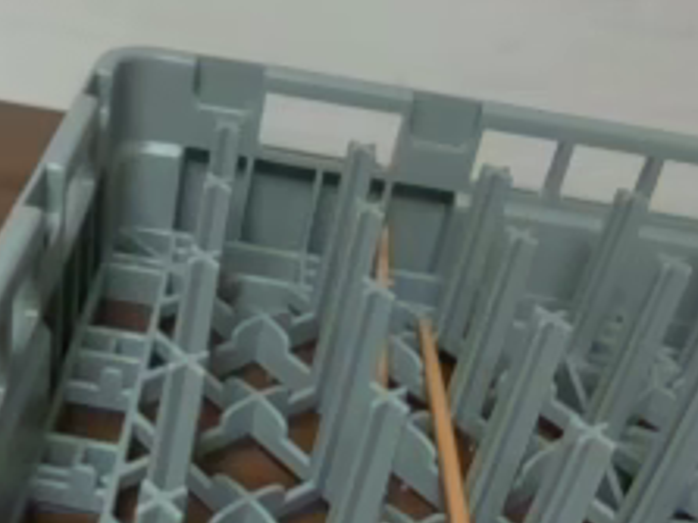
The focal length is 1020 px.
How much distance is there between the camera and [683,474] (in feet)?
1.178

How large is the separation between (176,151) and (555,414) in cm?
19.1

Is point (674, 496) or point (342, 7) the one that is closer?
point (674, 496)

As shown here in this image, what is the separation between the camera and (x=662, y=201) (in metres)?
0.635

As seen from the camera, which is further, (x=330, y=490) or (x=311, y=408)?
(x=311, y=408)

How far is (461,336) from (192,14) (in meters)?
0.256

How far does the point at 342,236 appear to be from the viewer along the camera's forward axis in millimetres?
433

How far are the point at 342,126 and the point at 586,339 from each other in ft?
0.509

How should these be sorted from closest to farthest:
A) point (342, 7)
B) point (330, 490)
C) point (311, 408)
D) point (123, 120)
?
point (330, 490), point (311, 408), point (123, 120), point (342, 7)

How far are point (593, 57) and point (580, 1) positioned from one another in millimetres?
33

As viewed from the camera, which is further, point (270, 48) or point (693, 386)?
point (270, 48)

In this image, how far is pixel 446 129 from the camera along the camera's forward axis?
443 millimetres

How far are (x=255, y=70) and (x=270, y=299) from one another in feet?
0.321

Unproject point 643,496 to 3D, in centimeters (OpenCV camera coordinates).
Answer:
(9.8, 8.0, 36.7)

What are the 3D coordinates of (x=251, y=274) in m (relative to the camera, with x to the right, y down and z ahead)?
(-0.044, 0.006, 0.452)

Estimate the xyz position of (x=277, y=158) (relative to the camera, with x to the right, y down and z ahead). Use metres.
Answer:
(-0.033, -0.045, 0.447)

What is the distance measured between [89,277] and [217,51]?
0.228 metres

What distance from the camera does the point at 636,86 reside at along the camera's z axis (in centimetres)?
60.2

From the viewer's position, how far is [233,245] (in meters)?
0.452

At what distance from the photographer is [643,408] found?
1.417ft

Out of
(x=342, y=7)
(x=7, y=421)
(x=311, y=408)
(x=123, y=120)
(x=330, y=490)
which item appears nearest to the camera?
(x=7, y=421)

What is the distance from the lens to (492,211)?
439 mm

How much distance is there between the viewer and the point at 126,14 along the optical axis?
57.3 cm
